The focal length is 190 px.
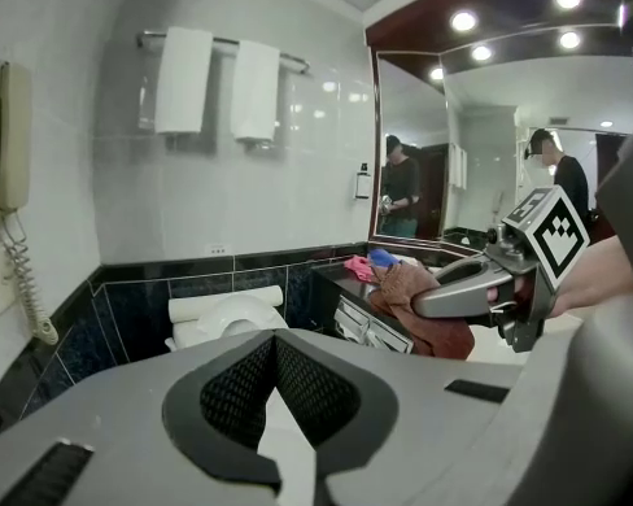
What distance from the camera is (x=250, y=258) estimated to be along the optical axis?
0.700 m

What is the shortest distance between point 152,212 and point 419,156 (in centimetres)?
119.9

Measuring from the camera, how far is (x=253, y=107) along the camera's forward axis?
46.6 cm

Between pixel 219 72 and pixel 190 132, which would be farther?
pixel 219 72

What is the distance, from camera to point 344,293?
2.430 ft

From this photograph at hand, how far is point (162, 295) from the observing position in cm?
54.4

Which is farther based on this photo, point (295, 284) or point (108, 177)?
point (295, 284)

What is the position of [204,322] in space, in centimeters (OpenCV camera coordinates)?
(-28.2, 18.9, 44.7)

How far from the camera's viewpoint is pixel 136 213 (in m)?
0.428

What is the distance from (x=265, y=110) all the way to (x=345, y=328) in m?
0.801

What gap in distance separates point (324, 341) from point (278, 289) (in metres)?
0.671

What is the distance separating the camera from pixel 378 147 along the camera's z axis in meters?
0.917

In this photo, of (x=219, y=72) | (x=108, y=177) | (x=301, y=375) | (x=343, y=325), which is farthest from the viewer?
(x=343, y=325)

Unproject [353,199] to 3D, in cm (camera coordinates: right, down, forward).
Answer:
(18.0, -25.2, 91.9)

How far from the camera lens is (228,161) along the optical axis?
552 millimetres

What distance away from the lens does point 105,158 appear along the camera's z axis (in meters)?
0.322

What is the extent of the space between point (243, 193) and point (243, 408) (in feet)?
2.107

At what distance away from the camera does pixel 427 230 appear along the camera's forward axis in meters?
1.007

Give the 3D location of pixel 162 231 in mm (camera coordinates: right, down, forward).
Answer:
(-476, -58, 492)

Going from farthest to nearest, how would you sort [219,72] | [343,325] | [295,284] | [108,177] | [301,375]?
[295,284]
[343,325]
[219,72]
[108,177]
[301,375]

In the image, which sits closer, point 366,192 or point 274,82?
point 274,82

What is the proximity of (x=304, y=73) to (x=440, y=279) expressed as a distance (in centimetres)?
85.1

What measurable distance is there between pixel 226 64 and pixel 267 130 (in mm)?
309
